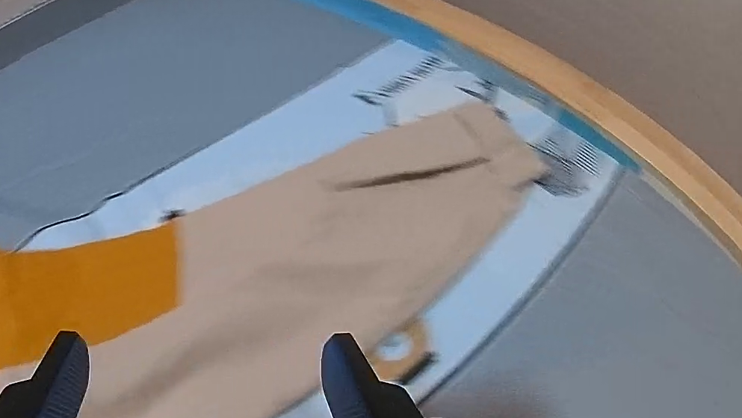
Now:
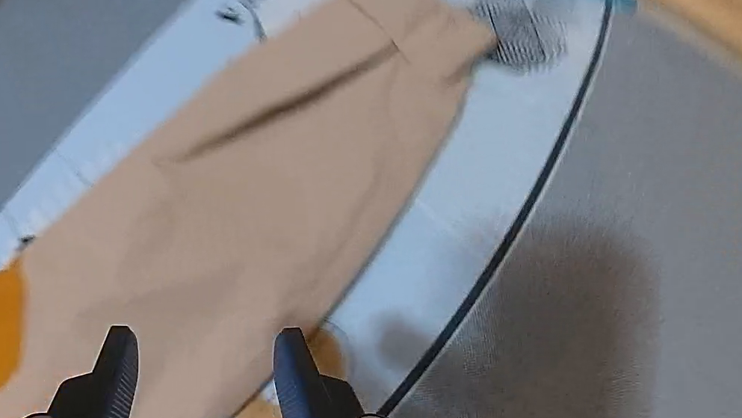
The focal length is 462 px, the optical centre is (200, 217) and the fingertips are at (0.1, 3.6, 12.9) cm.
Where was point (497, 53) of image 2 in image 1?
[544, 179]
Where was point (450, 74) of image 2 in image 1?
[515, 185]
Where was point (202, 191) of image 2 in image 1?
[351, 214]
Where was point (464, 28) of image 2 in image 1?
[529, 158]
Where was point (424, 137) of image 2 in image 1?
[494, 219]
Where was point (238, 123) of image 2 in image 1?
[378, 176]
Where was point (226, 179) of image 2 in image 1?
[369, 209]
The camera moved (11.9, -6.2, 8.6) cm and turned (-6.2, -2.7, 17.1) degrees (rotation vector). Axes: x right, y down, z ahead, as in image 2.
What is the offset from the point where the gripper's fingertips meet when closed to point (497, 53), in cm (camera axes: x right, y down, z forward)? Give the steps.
In image 1: (544, 179)
Lens distortion: too large to triangulate
Estimated depth ≈ 20.8 cm
Right of the camera ≈ 16.7 cm
Down from the camera ≈ -9.2 cm
From the fingertips = (right, down, depth) - fingertips = (16.7, -9.2, 20.8) - (0.1, 3.6, 12.9) = (16.6, -12.8, 7.9) cm
Between the fingers? no
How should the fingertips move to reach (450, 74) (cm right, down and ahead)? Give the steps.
In image 1: (515, 185)
Lens distortion: too large to triangulate
Estimated depth ≈ 21.1 cm
Right of the camera ≈ 13.3 cm
Down from the camera ≈ -7.6 cm
From the fingertips = (right, down, depth) - fingertips = (13.3, -7.6, 21.1) - (0.1, 3.6, 12.9) = (13.2, -11.2, 8.2) cm
Between the fingers? no
